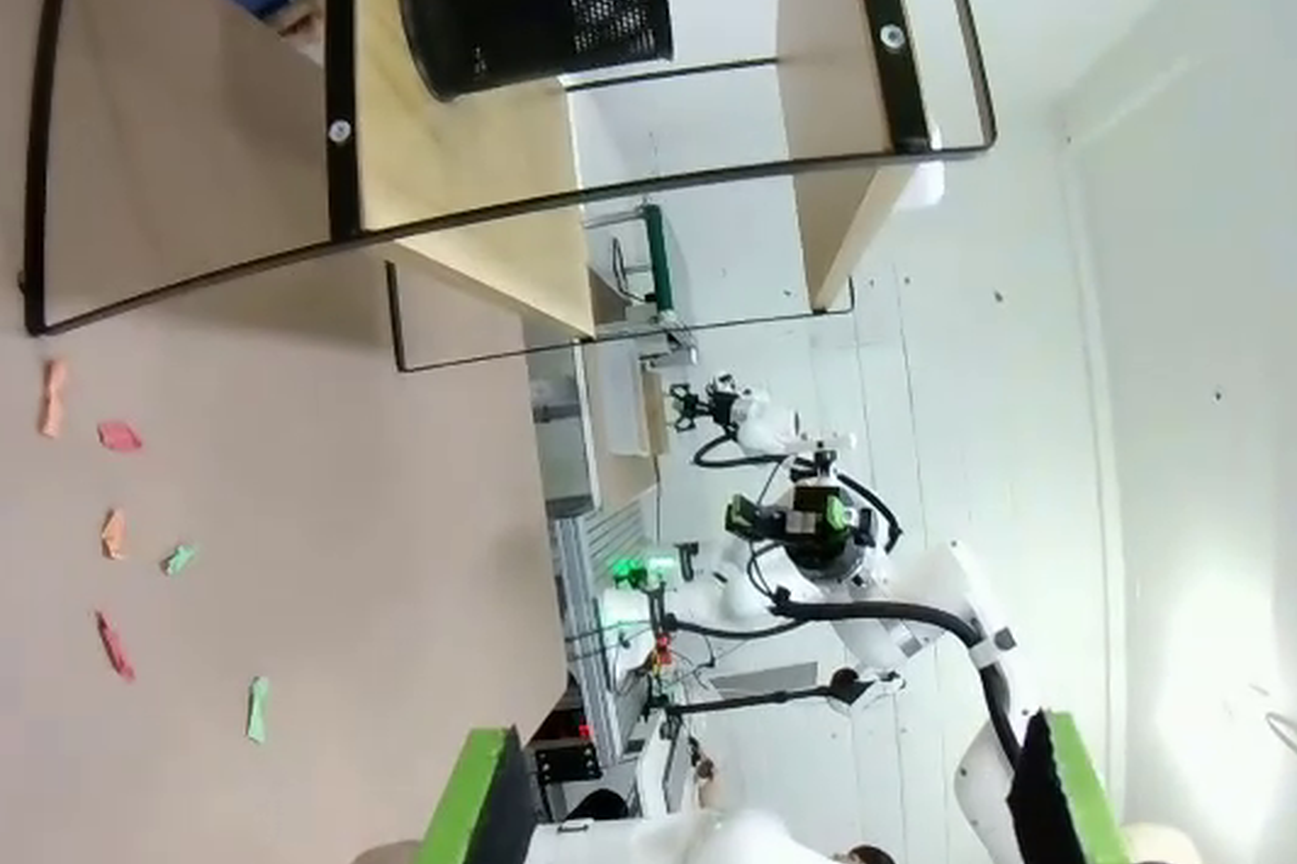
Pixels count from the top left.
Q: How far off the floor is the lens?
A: 27.6 cm
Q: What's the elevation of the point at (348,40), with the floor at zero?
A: 16.0 cm
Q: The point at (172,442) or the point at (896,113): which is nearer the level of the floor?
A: the point at (172,442)
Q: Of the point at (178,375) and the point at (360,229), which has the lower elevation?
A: the point at (178,375)
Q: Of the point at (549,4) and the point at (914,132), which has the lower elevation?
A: the point at (549,4)
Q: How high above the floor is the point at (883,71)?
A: 33.0 cm
